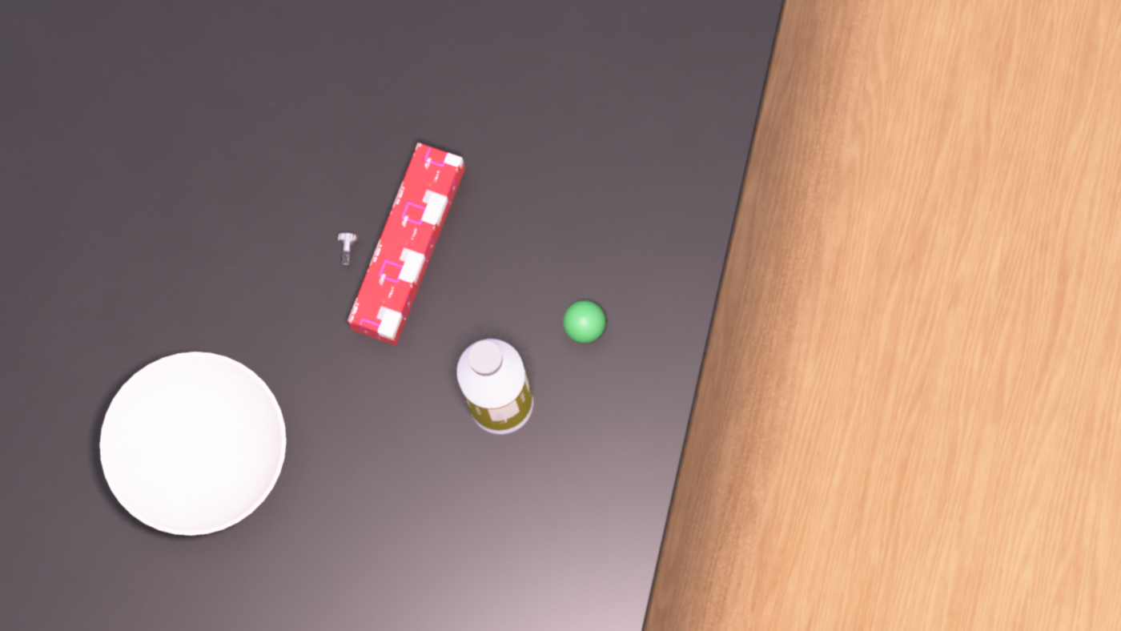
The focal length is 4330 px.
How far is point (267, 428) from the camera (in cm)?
405.4
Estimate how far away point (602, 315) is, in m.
4.055
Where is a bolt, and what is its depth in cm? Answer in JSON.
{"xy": [347, 246], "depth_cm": 410.2}
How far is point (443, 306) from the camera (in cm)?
409.6
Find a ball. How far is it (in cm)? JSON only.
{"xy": [584, 321], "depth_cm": 404.3}
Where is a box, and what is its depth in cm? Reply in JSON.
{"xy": [407, 243], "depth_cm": 407.5}
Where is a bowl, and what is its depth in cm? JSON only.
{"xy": [193, 443], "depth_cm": 407.6}
